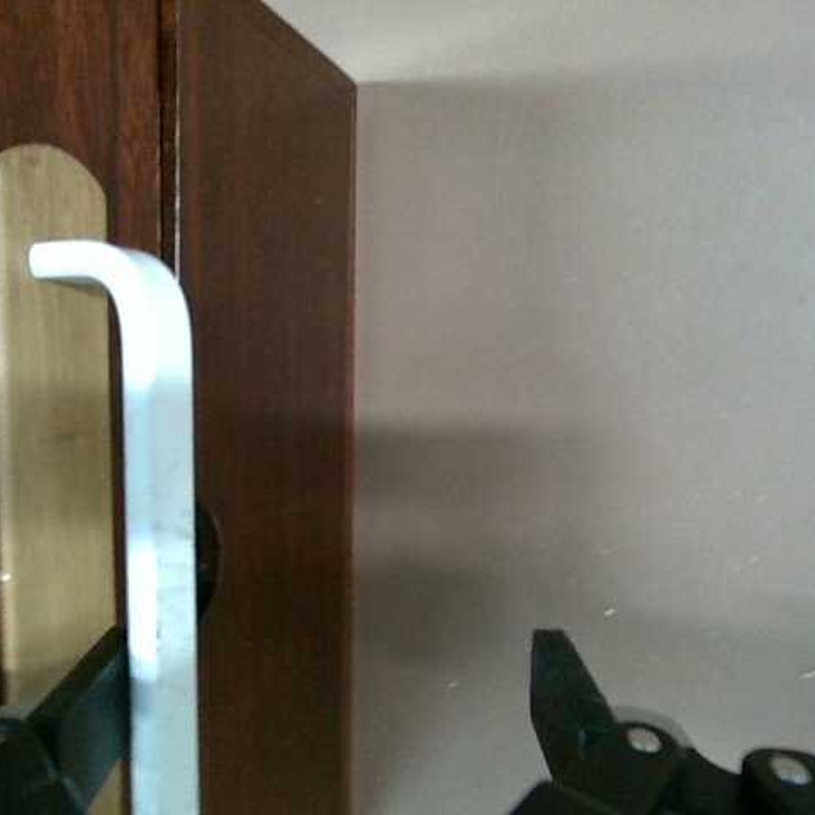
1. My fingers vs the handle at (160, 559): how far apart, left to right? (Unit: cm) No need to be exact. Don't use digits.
three centimetres left
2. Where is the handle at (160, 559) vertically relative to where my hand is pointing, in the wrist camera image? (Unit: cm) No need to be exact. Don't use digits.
four centimetres up
